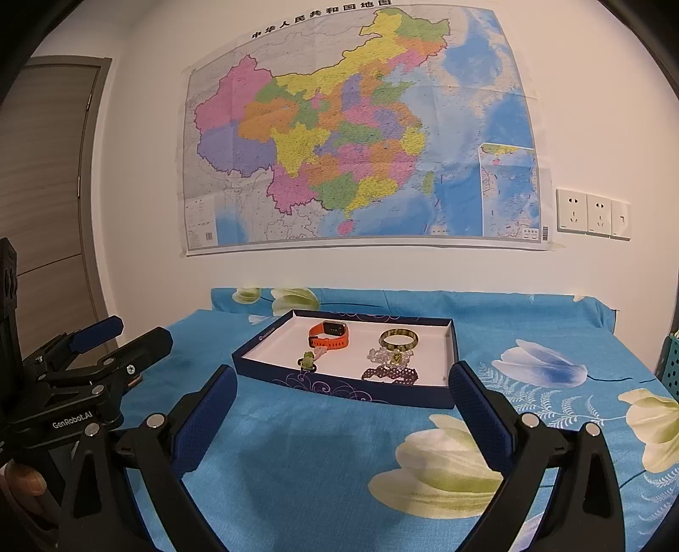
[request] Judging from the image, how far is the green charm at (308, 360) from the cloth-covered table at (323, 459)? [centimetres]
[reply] 16.1 cm
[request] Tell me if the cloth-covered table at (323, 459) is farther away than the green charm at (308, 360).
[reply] nope
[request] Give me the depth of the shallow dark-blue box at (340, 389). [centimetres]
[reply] 28.6 cm
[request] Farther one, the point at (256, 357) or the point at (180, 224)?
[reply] the point at (180, 224)
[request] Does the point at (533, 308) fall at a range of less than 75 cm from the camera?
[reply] yep
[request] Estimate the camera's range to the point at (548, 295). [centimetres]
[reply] 42.1 cm
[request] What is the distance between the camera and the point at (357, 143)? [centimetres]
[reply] 45.9 cm
